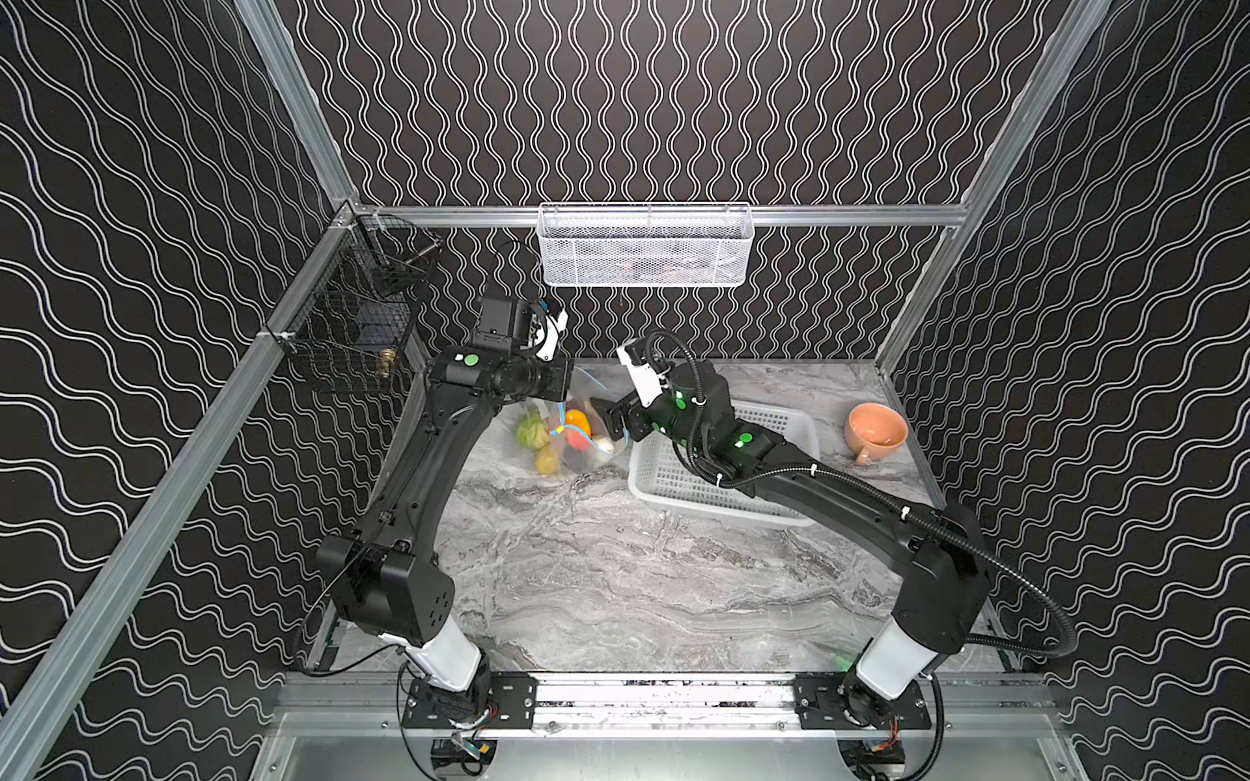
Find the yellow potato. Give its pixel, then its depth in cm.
(550, 459), 96.6 cm
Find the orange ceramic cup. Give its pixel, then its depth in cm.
(872, 430), 106.5 cm
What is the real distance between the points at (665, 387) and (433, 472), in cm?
27.7
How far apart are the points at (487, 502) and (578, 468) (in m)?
0.200
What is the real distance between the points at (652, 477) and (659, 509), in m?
0.075
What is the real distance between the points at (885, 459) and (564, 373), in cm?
74.7
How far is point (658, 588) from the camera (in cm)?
87.8
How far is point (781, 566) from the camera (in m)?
0.902
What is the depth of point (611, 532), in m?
0.945
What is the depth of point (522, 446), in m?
1.016
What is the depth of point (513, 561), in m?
0.909
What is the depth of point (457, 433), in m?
0.503
